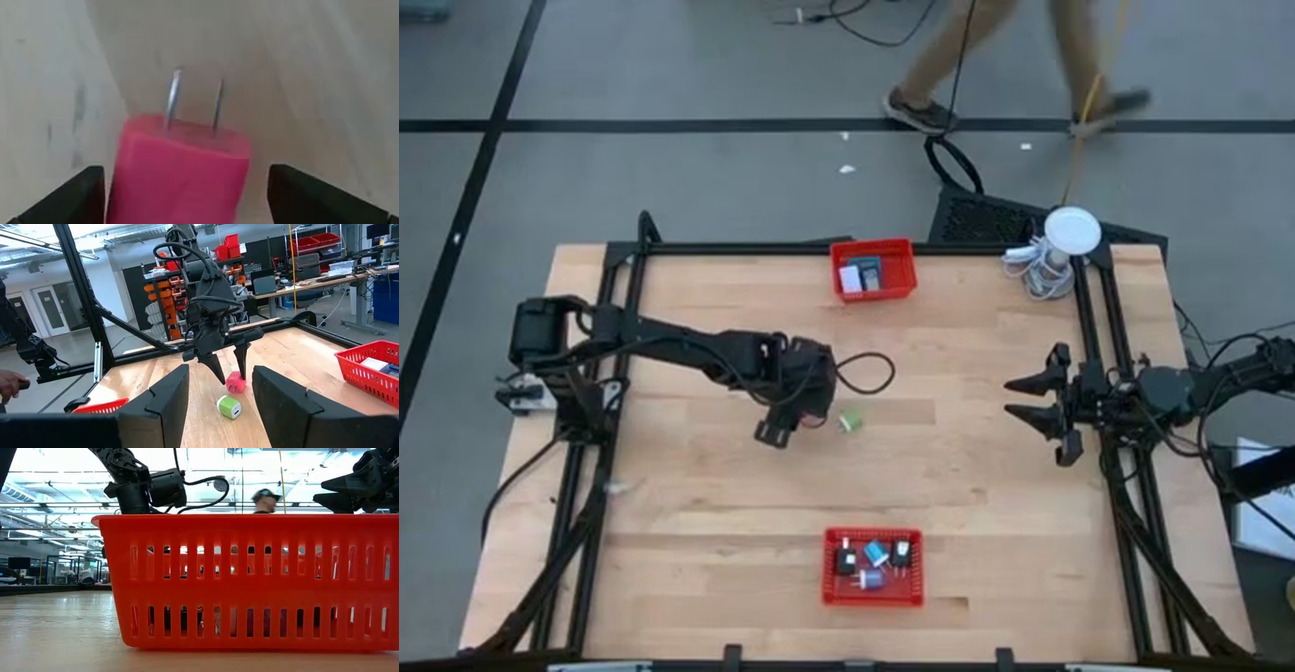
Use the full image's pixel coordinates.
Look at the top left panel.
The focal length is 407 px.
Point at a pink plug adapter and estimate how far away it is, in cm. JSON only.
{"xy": [178, 206], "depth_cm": 9.0}
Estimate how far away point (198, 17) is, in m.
0.127
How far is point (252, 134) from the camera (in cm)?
12.8
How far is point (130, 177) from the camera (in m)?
0.091
